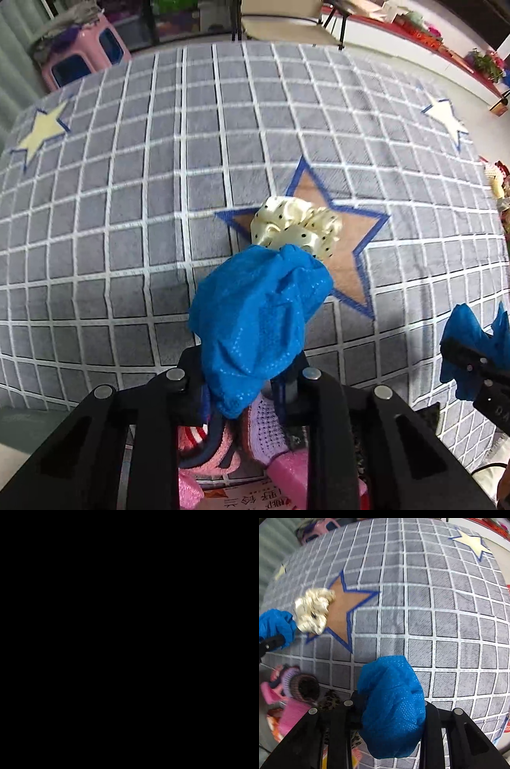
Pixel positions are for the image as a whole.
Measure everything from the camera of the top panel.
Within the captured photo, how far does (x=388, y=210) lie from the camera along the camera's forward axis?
20.6cm

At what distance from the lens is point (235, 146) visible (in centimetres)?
20.7

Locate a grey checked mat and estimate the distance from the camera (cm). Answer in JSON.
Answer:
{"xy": [130, 196], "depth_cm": 19.1}

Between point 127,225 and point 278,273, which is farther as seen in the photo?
point 127,225

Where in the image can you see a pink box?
[287, 466]

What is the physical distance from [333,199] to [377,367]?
0.515 ft

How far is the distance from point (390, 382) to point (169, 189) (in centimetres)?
26.7

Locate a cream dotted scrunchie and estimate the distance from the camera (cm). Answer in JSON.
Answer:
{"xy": [298, 223], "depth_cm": 17.1}

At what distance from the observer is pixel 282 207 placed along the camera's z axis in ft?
0.556

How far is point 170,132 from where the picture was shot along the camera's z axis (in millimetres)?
206

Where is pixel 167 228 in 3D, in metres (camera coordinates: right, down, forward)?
(-0.072, -0.022, 0.188)

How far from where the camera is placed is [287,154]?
209 millimetres

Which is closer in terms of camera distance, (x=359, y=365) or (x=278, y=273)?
(x=278, y=273)

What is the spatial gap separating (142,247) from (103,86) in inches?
9.55

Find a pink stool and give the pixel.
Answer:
(87,58)

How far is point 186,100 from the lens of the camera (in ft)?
0.701

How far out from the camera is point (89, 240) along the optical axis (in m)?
0.181

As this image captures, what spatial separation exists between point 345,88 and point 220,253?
254 millimetres

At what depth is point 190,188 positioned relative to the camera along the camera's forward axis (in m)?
0.196

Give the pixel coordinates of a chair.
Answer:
(279, 20)

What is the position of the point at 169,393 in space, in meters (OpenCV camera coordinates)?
(-0.027, 0.044, 0.064)

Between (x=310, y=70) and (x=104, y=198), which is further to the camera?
(x=310, y=70)
